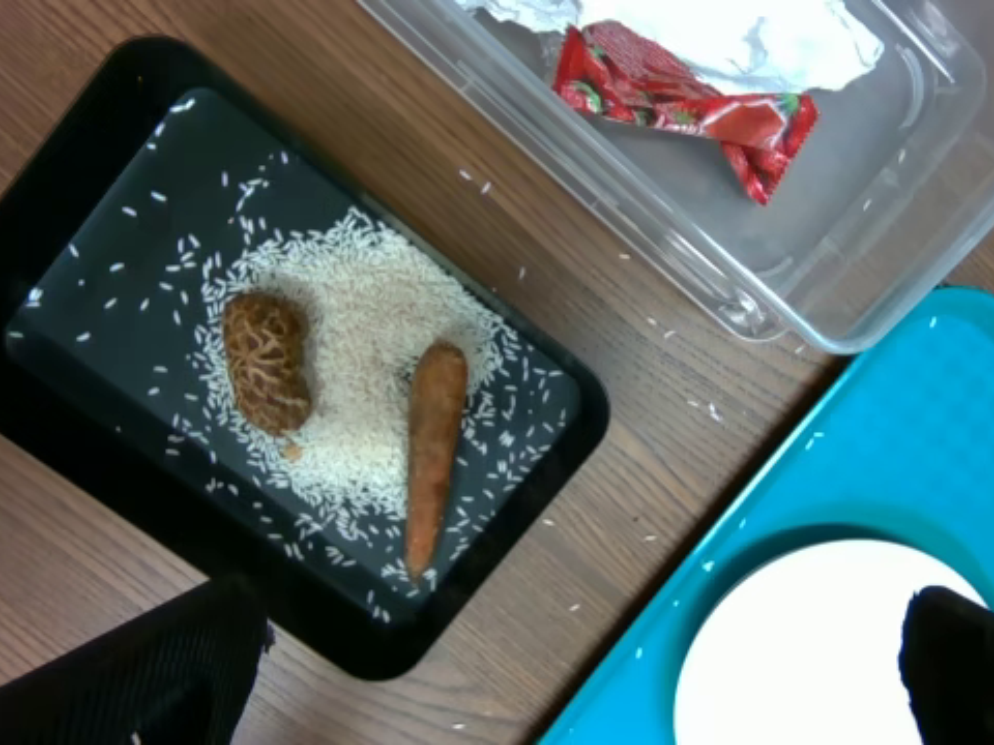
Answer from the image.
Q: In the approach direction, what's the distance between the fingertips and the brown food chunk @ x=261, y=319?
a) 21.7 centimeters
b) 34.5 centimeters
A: a)
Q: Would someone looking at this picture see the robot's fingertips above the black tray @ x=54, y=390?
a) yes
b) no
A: b)
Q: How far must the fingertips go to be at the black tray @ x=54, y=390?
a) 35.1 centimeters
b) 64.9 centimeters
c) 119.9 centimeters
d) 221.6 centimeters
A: a)
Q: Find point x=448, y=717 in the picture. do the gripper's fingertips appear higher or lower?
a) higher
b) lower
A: a)
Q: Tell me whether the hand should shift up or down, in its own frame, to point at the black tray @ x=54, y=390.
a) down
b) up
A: a)
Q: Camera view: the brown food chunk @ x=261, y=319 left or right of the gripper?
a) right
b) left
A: b)
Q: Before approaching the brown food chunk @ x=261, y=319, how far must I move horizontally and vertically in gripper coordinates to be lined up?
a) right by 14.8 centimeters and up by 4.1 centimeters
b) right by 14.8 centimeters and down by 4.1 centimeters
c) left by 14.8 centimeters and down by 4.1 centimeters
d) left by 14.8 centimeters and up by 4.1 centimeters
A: c)
